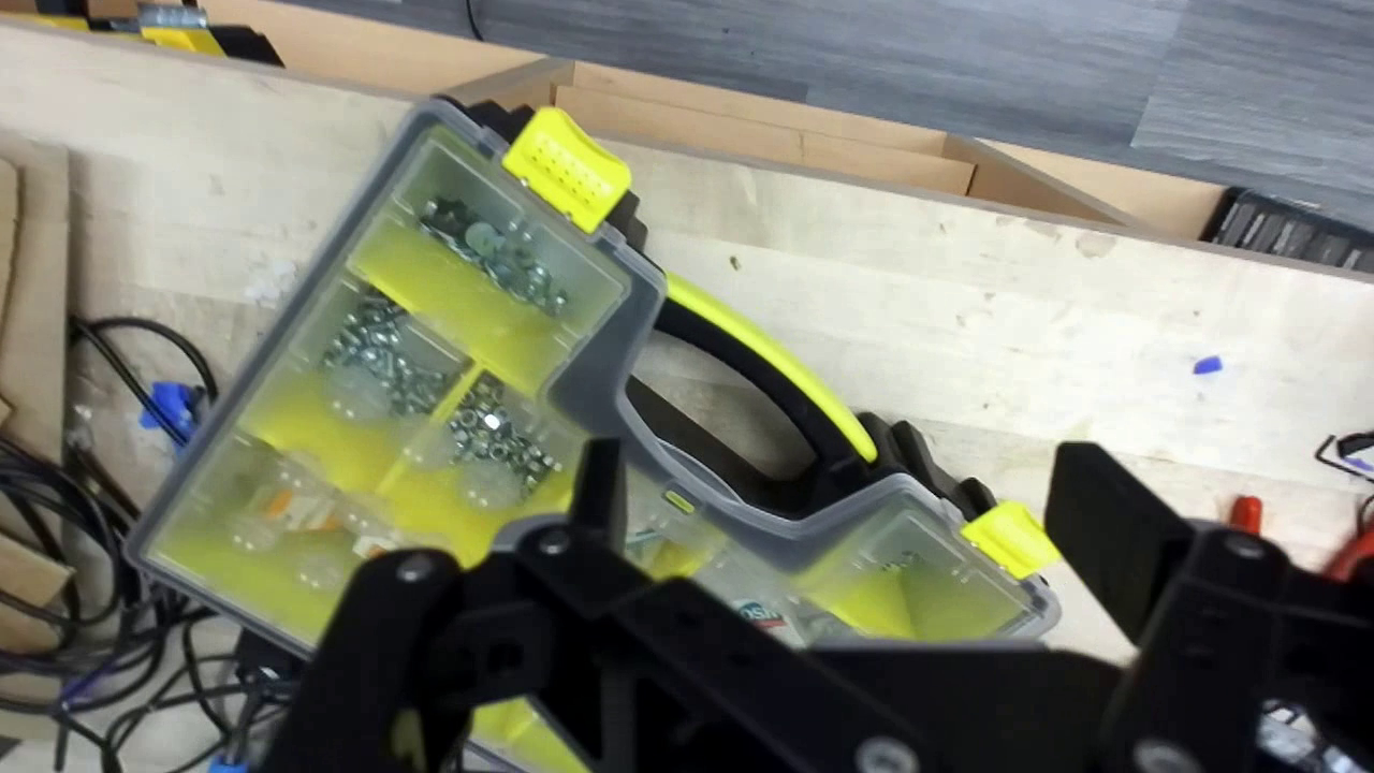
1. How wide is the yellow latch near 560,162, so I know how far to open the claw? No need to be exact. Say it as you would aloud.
Three centimetres
